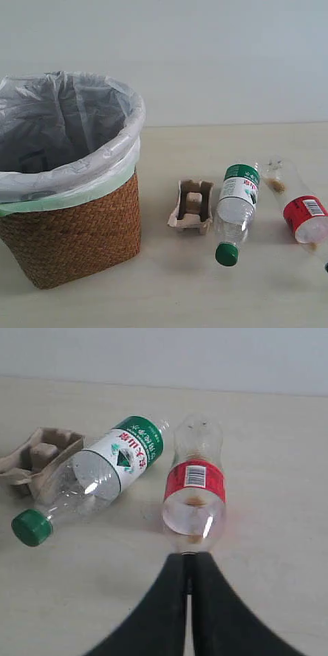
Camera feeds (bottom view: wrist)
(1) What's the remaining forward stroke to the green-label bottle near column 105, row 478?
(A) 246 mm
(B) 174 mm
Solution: (A)
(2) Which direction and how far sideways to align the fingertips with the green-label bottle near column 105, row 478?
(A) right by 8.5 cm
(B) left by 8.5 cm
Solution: (B)
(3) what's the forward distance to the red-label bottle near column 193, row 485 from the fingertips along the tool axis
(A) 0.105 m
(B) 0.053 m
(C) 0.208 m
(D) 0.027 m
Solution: (C)
